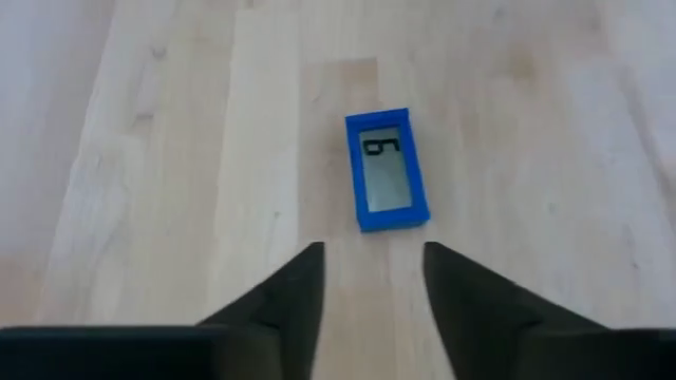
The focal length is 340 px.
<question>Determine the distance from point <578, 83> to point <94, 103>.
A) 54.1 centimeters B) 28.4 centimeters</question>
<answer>B</answer>
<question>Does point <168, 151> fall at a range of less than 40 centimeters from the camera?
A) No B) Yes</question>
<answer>B</answer>
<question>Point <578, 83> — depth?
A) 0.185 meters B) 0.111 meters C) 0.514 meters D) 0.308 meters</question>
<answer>A</answer>
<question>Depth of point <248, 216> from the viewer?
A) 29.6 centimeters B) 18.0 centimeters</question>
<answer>B</answer>
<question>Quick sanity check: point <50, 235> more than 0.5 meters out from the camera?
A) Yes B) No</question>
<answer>B</answer>
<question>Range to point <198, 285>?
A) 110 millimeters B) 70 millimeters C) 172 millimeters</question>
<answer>C</answer>
